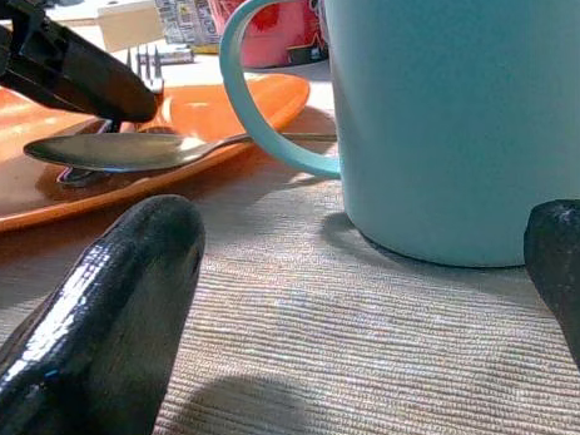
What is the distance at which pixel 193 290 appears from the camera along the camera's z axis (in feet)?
0.329

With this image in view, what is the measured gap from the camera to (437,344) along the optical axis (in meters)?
0.102

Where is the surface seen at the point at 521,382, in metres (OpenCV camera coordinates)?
(0.042, 0.030, 0.091)

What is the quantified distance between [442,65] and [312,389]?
0.069m

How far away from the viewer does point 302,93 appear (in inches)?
9.44

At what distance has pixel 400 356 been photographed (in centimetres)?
10.1

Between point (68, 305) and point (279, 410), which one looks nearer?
point (68, 305)

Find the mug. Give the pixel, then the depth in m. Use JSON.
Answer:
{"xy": [487, 67], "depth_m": 0.098}

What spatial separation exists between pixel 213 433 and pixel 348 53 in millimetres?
84

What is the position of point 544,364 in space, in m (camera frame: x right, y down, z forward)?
(0.047, 0.027, 0.093)

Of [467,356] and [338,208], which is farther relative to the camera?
[338,208]

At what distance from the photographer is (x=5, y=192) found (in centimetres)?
20.3

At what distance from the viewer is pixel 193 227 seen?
0.318 feet

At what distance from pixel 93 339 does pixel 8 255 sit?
11.3 cm

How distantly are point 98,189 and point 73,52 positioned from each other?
61 millimetres

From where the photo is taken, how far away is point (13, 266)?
153 millimetres

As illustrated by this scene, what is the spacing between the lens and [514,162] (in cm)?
10.6
